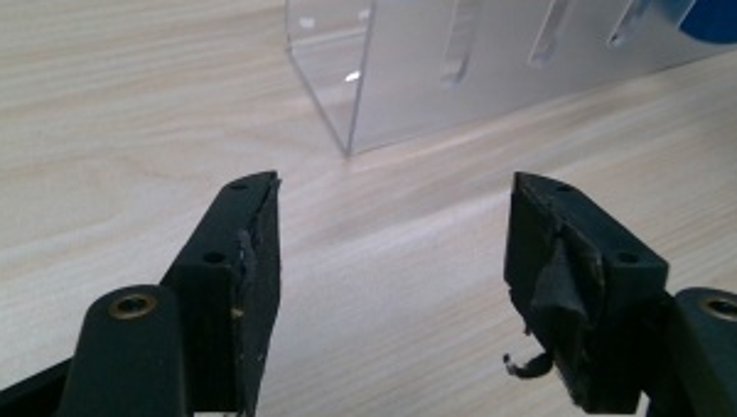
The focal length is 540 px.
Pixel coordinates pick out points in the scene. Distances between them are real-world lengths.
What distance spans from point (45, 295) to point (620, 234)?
6.12 inches

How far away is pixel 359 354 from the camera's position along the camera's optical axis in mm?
160

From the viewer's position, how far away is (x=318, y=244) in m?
0.179

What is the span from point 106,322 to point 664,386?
74 mm

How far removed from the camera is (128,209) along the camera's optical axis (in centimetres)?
17.6

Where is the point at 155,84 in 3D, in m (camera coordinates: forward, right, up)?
(0.208, -0.085, 0.050)

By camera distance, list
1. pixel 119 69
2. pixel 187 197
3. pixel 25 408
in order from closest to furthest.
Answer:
pixel 25 408, pixel 187 197, pixel 119 69

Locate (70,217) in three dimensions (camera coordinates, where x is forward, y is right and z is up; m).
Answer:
(0.172, -0.098, -0.003)

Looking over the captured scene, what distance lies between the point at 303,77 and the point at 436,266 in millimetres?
97

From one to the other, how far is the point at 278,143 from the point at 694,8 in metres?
0.176

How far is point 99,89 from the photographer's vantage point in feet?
0.665

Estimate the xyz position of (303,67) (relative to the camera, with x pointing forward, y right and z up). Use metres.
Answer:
(0.222, -0.028, 0.060)

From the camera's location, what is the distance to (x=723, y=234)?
0.205 meters

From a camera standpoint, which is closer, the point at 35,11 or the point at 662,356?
the point at 662,356

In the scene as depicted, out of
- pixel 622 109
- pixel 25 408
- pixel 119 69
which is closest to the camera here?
pixel 25 408

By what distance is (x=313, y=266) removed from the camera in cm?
17.4

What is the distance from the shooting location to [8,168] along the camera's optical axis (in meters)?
0.178

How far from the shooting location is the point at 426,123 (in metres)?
0.203

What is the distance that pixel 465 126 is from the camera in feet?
0.710

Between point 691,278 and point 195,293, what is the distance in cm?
18.2

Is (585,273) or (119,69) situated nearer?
(585,273)
